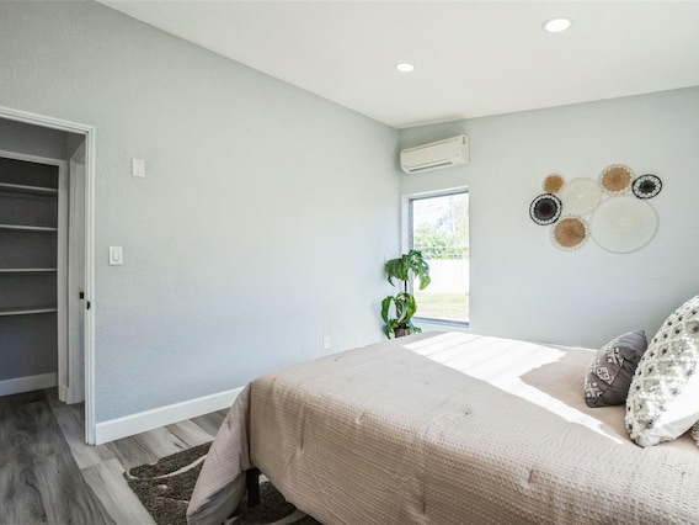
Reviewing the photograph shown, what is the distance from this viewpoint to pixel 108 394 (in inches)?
95.2

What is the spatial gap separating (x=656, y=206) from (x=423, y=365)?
2.72 meters

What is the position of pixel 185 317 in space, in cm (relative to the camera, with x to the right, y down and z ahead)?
(-119, 40, 276)

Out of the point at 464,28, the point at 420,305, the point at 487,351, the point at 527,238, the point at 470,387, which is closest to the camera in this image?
the point at 470,387

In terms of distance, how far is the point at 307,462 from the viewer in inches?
55.9

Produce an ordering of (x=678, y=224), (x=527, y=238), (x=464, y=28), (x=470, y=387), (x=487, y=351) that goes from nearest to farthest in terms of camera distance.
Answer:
(x=470, y=387), (x=487, y=351), (x=464, y=28), (x=678, y=224), (x=527, y=238)

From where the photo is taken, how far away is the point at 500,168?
3871 mm

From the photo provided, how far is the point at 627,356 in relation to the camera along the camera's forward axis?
4.47 ft

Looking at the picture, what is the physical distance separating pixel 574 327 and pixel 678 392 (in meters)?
2.72

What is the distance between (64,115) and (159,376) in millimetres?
1738

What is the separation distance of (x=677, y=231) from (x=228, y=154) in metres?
3.67

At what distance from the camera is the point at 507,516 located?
951 millimetres

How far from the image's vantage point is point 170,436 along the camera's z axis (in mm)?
2480

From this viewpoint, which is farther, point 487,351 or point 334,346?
point 334,346

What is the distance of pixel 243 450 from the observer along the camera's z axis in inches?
65.5

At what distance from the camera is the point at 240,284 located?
10.1ft

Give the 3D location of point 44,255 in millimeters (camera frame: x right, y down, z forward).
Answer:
(-2895, -63, 3631)

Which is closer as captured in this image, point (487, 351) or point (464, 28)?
point (487, 351)

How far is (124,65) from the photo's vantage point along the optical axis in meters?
2.46

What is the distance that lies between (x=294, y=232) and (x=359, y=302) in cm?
116

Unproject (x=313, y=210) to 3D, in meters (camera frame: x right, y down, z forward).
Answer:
(-0.35, -0.50, 3.64)

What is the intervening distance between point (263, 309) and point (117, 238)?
48.7 inches

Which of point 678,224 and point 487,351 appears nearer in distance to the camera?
point 487,351
